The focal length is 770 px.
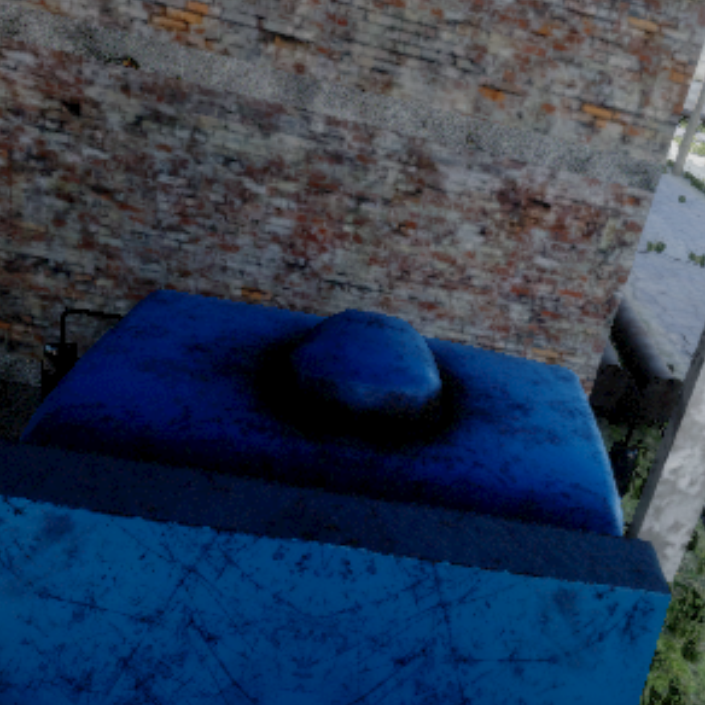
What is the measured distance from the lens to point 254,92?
746 cm

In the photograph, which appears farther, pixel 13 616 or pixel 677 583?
pixel 677 583

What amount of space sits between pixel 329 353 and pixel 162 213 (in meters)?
4.72

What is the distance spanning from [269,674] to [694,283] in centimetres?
1967

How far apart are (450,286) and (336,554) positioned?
208 inches

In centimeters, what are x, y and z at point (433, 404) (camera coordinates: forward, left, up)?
(390, -43, -25)

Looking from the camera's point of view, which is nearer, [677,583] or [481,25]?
[481,25]

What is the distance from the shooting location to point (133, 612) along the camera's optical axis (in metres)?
3.21

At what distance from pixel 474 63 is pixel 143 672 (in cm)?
579

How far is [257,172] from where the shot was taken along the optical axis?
7.79 m

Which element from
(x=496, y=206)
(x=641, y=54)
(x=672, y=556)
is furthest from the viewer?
(x=672, y=556)

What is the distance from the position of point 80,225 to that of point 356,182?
2.72m

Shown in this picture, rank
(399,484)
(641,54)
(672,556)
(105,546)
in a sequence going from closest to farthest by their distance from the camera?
(105,546)
(399,484)
(641,54)
(672,556)

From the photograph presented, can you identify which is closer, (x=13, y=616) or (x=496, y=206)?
(x=13, y=616)

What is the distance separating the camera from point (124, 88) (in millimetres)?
7600

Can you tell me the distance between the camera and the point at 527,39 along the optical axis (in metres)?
6.90

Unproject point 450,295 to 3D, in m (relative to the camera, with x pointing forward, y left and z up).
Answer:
(8.10, -1.06, 0.61)

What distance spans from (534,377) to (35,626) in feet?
9.24

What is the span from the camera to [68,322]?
28.6ft

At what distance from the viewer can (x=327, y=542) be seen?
3.08 meters

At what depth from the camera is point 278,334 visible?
4.65 meters

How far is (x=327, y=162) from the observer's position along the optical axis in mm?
7658

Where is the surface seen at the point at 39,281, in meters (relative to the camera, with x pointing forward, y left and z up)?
(8.56, 3.02, 0.75)
